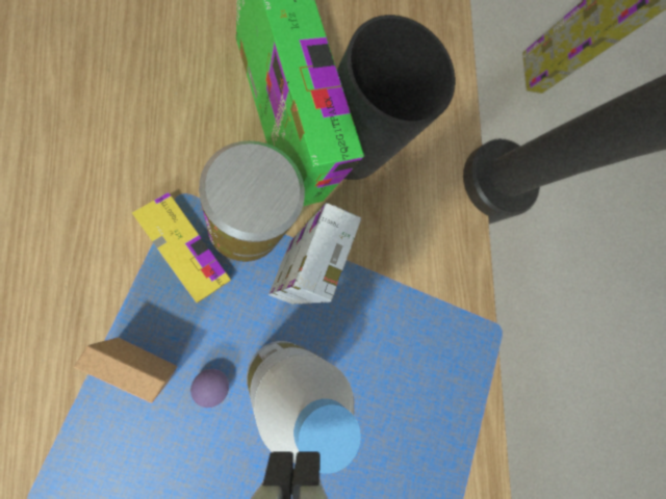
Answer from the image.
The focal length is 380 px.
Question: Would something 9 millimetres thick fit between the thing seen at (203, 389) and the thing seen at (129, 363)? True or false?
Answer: true

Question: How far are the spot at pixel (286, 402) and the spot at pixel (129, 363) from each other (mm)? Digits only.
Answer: 123

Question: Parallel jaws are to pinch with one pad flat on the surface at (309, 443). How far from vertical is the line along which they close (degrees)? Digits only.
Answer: 0

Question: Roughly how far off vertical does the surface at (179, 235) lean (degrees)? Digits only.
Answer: 90

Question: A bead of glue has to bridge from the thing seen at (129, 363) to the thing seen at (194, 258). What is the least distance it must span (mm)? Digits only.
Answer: 53

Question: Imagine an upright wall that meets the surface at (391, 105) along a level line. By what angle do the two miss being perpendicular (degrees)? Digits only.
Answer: 89

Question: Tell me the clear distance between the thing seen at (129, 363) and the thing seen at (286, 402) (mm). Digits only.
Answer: 58

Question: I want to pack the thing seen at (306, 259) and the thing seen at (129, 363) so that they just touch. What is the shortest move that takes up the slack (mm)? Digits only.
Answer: 96

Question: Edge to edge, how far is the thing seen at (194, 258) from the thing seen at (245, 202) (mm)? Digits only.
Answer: 6

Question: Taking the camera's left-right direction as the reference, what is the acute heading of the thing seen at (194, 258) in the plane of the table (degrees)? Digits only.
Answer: 54

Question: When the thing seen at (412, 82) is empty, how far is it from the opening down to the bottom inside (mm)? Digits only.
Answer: 125

